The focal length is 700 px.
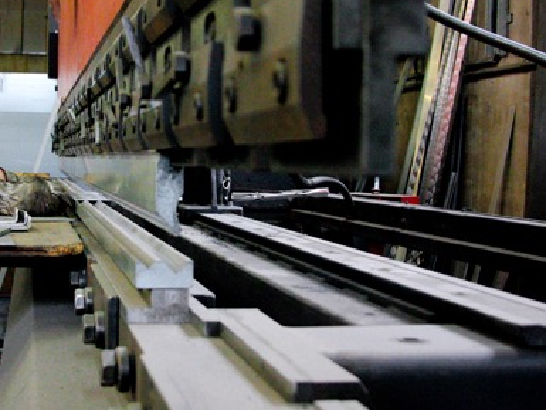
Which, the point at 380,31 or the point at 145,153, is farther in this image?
the point at 145,153

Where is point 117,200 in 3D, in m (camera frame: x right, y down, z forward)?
(-0.36, -0.01, 1.59)

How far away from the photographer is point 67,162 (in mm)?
3345

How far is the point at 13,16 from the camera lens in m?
8.17

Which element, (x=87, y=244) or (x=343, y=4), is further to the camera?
(x=87, y=244)

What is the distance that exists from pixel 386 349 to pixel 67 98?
2638 mm

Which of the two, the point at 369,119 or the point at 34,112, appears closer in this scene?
the point at 369,119

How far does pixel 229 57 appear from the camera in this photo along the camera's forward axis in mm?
589

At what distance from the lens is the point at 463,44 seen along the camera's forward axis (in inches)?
158

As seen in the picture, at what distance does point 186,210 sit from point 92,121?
0.34 m

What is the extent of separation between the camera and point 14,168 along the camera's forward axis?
15.4ft

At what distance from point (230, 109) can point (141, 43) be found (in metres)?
0.46

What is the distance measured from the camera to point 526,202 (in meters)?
3.60

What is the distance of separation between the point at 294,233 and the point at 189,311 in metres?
0.72

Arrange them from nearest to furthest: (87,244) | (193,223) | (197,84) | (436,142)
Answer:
(197,84) < (87,244) < (193,223) < (436,142)

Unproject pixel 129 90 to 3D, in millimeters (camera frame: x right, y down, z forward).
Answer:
(-226, -181, 1084)

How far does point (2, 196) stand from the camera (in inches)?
65.7

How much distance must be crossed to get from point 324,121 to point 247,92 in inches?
3.9

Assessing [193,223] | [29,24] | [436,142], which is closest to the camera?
[193,223]

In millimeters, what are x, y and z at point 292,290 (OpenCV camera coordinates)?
(26, 118, 997)

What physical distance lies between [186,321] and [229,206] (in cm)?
112

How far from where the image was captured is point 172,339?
2.25 ft

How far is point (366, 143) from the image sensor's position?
1.44 feet
